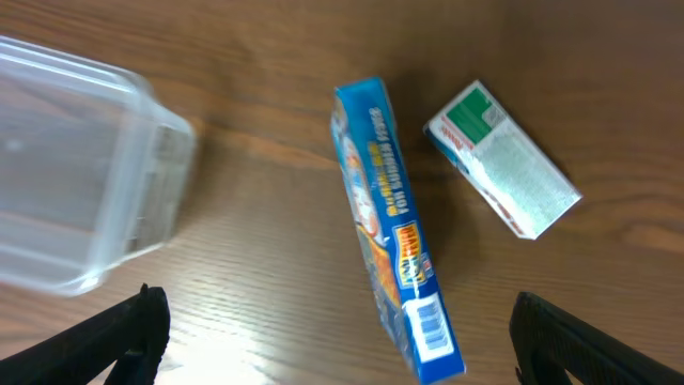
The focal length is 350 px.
Which way does the blue packet need to move relative to the camera to reach the container @ (96, 144), farther or closer? Answer in JSON. -> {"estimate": "farther"}
For avoiding the blue packet, which lateral direction is correct for the gripper? Answer in JSON. -> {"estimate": "left"}
Which direction in the image should the container @ (96, 144) move to be in line with the gripper? Say right or left. Answer in JSON. -> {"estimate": "right"}
vertically in the picture, does the container @ (96, 144) go down or up to reach the blue packet? Answer in JSON. -> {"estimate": "down"}
